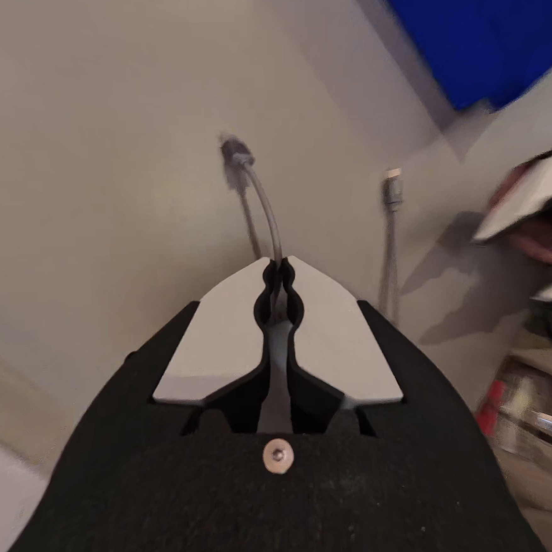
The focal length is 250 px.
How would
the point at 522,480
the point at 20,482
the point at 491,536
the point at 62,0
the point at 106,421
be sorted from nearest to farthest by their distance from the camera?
the point at 491,536 → the point at 106,421 → the point at 20,482 → the point at 62,0 → the point at 522,480

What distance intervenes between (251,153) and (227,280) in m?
0.118

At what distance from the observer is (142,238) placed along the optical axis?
15.9cm

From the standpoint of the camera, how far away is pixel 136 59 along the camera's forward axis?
0.166m

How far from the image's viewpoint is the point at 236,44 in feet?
0.613

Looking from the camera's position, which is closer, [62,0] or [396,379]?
[396,379]

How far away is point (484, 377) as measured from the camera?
0.235 m

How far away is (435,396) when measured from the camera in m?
0.062

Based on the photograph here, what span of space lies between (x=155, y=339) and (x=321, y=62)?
0.798 ft

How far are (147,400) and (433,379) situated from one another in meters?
0.073

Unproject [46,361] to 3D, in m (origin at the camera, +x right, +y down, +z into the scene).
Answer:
(-0.123, 0.046, 0.140)

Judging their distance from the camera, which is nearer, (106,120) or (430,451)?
(430,451)

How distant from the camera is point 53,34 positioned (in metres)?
0.154

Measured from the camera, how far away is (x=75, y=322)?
14.5 centimetres

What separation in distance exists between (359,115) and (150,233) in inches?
7.59

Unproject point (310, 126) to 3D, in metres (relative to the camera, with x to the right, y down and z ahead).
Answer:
(0.027, -0.117, 0.200)

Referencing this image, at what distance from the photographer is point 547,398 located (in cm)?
24.4

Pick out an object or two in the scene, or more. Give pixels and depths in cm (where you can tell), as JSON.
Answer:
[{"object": "blue plastic bin", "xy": [487, 35], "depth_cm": 19.6}, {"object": "thin grey USB cable", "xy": [267, 212]}]
